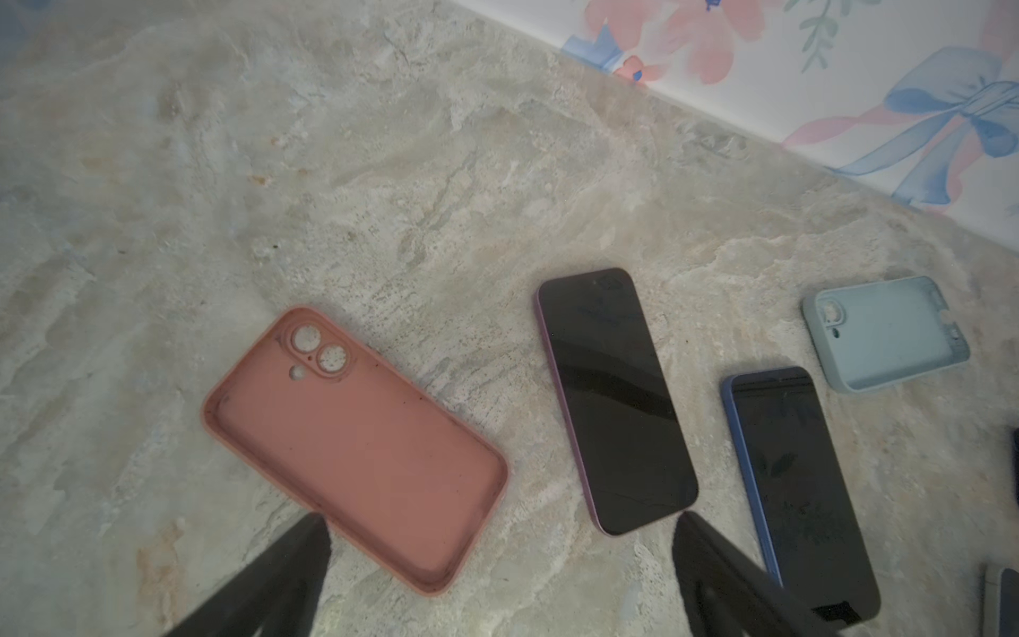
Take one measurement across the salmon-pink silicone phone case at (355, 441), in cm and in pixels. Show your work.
Real size ≈ 15.5 cm
Edges: (244, 356), (479, 535)
Size in the image = sqrt((479 - 244)^2 + (535 - 356)^2) = 295 px
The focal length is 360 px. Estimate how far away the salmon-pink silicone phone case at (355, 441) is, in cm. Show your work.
Distance from the camera = focal length * real size / size in the image = 360 * 15.5 / 295 = 18.9 cm
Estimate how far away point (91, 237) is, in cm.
19.3
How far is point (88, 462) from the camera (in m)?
0.168
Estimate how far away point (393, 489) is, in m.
0.190
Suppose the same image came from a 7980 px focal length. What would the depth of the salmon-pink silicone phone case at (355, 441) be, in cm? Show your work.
Distance from the camera = focal length * real size / size in the image = 7980 * 15.5 / 295 = 419.3 cm
